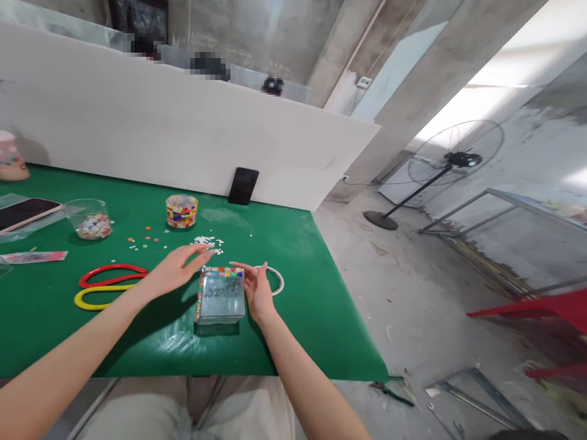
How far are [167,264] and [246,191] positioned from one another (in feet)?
1.449

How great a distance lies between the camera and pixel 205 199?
0.606 meters

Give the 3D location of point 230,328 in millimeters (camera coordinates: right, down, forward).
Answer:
(-109, 248, 322)

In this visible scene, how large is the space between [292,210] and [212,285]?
0.495 meters

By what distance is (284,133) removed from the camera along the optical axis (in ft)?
1.750

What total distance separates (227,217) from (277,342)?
1.386 feet

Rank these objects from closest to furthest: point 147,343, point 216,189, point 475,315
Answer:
point 147,343 → point 216,189 → point 475,315

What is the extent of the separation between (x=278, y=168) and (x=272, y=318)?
51.8cm

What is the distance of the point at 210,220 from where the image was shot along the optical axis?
54.1cm

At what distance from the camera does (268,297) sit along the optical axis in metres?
0.332

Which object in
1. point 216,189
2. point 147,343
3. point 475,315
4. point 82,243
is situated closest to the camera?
point 147,343

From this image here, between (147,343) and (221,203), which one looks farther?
(221,203)

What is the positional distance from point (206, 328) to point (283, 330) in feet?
0.418

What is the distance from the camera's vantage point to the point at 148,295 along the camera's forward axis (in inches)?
8.89

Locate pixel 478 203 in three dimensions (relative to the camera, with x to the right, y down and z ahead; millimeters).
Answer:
(2395, -300, 3103)

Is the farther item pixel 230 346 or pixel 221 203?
pixel 221 203

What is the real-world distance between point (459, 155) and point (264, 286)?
2533 mm

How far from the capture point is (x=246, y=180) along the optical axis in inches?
24.14

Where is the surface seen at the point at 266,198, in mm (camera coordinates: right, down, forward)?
(-102, -104, 688)

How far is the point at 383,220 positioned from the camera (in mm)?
2763

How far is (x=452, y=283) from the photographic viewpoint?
81.43 inches

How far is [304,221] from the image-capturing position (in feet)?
2.311

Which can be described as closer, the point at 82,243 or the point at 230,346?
the point at 230,346
